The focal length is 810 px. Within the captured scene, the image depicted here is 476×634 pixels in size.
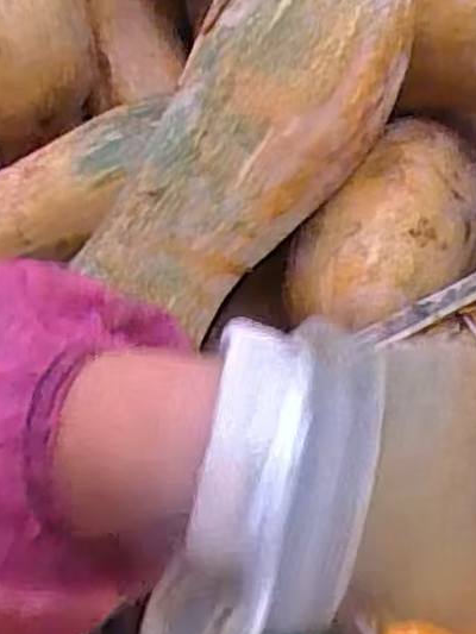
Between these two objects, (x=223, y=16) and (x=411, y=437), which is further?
(x=223, y=16)

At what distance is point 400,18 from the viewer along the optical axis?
1.470 ft

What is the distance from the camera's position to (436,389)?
0.602ft

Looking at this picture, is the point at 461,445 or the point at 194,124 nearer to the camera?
the point at 461,445

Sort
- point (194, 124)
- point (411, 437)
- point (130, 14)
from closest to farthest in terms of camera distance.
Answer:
point (411, 437), point (194, 124), point (130, 14)

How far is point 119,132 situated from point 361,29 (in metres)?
0.18

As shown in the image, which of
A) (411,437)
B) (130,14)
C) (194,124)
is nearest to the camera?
(411,437)

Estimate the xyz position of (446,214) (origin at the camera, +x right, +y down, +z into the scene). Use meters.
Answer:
(0.131, -0.065, 0.494)

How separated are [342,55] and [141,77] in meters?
0.26

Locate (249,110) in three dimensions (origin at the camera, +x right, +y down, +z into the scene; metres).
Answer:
(0.007, -0.109, 0.423)

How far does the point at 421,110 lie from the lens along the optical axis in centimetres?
55.5

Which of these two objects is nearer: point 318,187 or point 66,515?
point 66,515

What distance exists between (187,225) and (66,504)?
23.4 cm

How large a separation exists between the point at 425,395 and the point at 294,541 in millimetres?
43

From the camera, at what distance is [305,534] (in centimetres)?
17.6

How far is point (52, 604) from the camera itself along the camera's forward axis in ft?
0.70

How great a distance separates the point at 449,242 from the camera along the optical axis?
0.49 meters

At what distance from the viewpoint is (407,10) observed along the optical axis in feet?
1.48

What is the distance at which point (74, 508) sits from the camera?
0.22 meters

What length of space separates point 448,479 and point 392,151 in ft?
1.17

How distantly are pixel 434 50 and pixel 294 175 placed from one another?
0.14 m

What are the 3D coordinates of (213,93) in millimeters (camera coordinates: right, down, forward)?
(-12, -120, 430)

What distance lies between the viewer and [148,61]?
641 millimetres
